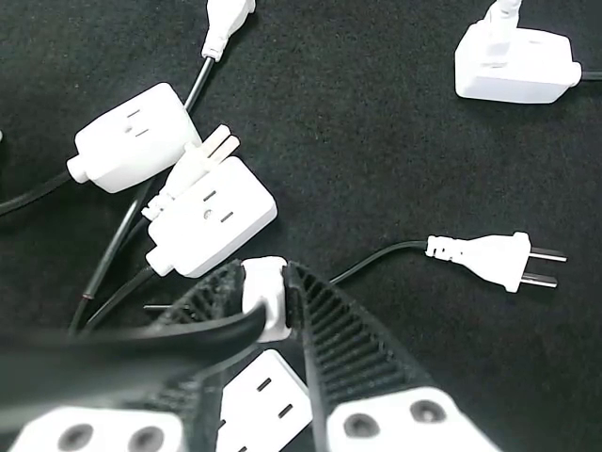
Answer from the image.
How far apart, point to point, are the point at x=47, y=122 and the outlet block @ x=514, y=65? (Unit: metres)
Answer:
About 0.219 metres
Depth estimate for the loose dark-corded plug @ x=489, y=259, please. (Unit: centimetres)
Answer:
About 17.5 centimetres
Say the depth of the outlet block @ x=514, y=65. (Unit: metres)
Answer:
About 0.188 metres
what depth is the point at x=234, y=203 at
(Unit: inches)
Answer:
About 6.8 inches
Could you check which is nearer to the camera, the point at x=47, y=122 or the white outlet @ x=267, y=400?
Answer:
The white outlet @ x=267, y=400
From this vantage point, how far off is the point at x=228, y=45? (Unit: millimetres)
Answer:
About 218 millimetres
